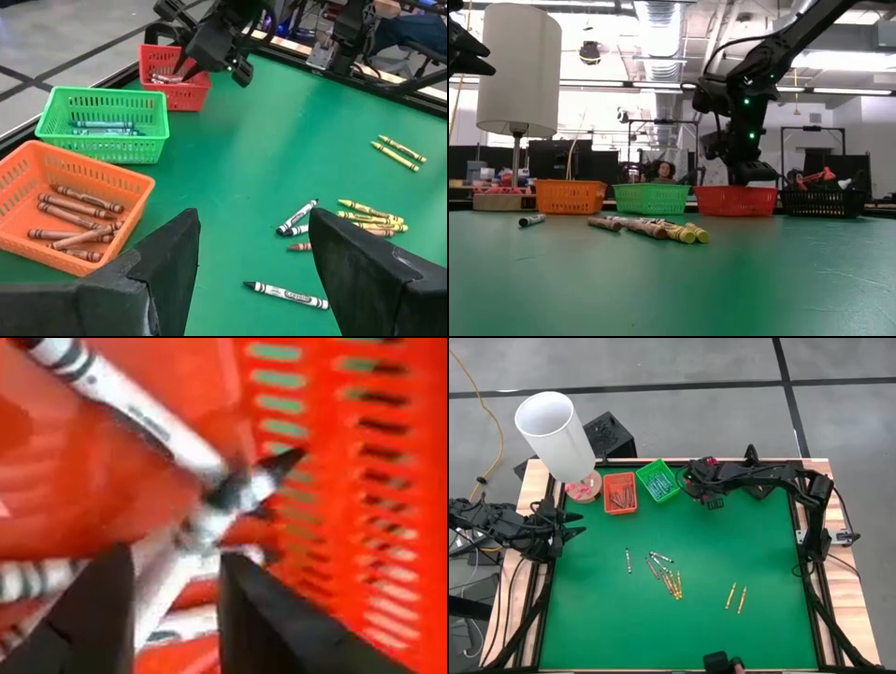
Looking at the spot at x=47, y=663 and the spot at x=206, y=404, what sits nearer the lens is the spot at x=47, y=663.
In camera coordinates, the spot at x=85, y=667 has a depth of 6.4 centimeters.
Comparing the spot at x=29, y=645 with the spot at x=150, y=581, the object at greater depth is the spot at x=150, y=581.
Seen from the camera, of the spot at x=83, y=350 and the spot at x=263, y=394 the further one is the spot at x=263, y=394.
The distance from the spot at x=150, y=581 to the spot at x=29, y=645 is 6.4 centimeters.
